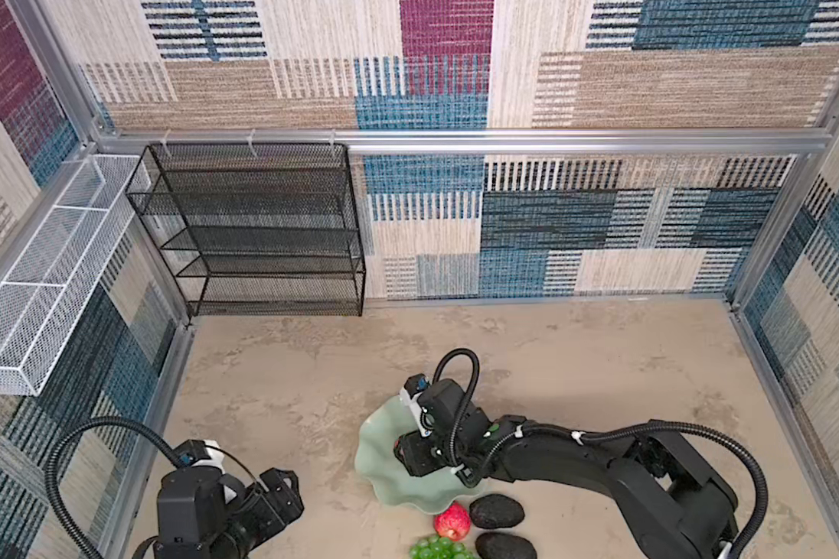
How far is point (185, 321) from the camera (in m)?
1.25
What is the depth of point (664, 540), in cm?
54.7
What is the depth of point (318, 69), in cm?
88.3
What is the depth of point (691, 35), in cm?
85.8
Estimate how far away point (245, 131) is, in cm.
95.0
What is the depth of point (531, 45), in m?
0.87
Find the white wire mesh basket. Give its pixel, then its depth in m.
(13, 343), 0.716 m
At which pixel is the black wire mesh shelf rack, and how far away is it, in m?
(253, 228), 1.127 m
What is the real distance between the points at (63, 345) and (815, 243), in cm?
118.6
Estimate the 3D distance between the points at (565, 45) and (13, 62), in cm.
77.4
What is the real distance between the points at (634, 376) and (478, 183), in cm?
47.2
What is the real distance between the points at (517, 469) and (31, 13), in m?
0.89
